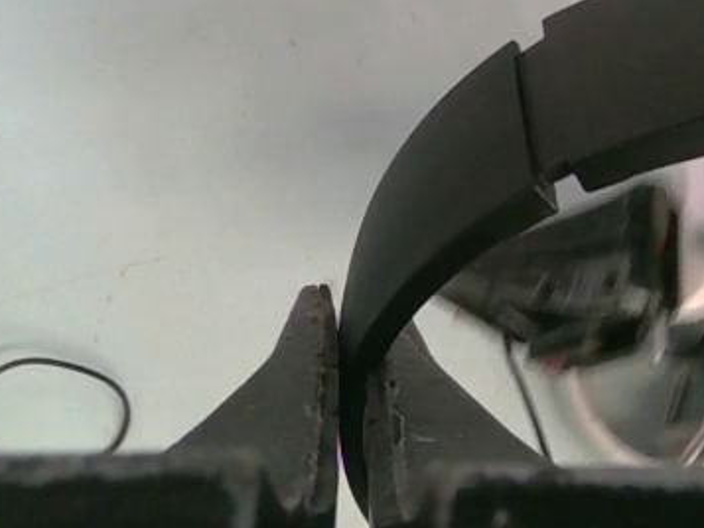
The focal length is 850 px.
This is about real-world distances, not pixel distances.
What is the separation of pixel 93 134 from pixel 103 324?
0.131m

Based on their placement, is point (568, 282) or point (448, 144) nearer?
point (448, 144)

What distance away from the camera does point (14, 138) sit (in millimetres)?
561

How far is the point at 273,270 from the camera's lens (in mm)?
586

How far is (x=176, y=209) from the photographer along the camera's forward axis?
0.578 meters

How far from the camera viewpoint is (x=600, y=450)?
59.6 cm

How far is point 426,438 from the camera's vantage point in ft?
0.275

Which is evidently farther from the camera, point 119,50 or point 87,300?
point 119,50

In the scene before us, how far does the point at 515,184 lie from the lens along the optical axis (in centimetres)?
8.4

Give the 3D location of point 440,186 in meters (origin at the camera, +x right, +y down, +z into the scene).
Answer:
(0.010, -0.009, 0.096)

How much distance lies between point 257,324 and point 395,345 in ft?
1.542

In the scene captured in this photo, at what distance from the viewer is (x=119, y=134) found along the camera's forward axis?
0.580 metres

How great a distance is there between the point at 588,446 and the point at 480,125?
0.562 metres

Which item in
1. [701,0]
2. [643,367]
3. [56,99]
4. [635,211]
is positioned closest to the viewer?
[701,0]

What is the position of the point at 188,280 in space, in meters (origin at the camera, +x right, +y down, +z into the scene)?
(-0.108, 0.010, 0.568)

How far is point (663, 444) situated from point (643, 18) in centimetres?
56.2

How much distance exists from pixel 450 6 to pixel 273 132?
0.195 meters

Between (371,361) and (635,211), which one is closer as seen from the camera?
(371,361)

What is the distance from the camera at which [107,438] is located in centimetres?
53.0

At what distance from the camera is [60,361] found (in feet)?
1.752

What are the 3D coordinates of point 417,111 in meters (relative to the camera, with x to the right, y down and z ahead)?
(0.051, -0.119, 0.651)

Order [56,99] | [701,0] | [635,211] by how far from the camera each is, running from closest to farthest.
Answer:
[701,0] → [635,211] → [56,99]

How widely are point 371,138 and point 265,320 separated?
161 mm
